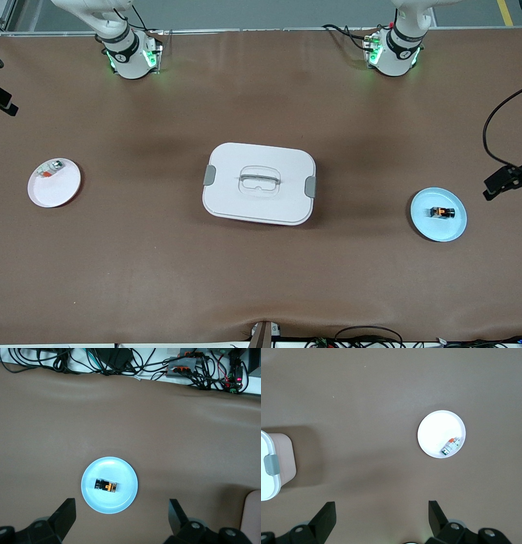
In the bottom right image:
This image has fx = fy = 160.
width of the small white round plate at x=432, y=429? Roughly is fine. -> 0.19 meters.
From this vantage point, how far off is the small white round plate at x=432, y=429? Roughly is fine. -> 0.62 meters.
